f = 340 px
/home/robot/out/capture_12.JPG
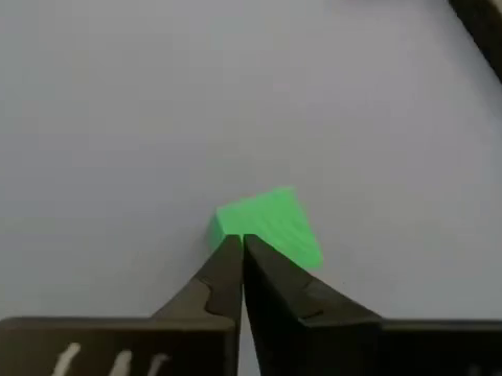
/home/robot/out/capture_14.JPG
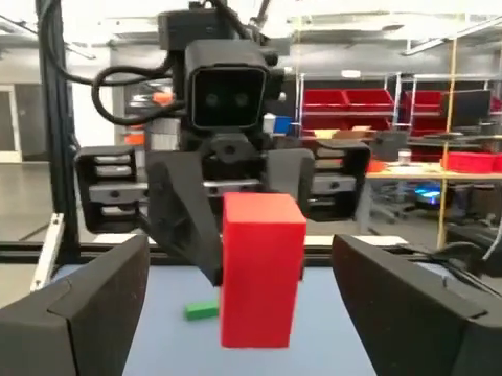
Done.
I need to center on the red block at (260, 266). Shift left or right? right
